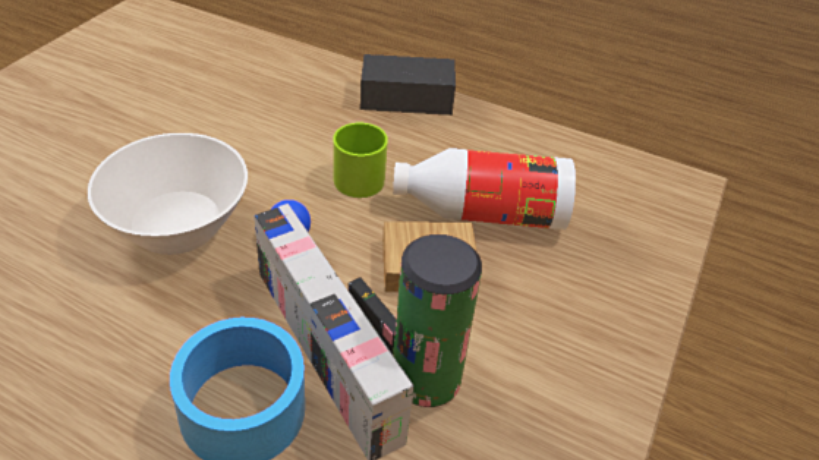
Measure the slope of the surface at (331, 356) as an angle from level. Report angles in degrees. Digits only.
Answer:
90
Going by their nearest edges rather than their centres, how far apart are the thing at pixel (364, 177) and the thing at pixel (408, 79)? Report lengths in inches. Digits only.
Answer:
4
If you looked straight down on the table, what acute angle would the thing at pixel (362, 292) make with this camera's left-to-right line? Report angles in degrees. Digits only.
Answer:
54
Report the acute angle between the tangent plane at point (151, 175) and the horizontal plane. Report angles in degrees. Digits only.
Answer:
59
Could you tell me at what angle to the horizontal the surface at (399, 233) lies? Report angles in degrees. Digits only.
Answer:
0
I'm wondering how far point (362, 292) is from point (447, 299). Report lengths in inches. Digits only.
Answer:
6
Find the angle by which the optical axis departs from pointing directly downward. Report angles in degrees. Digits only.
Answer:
46
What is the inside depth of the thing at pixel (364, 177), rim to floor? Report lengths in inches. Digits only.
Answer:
2
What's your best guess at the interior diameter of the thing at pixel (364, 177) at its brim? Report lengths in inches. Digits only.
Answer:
2
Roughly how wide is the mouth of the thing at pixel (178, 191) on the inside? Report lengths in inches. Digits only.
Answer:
5
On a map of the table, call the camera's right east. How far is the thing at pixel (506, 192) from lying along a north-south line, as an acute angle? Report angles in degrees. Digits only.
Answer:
90
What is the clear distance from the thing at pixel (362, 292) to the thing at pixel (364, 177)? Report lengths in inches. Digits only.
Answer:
5
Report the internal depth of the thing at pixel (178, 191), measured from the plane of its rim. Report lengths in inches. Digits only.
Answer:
2
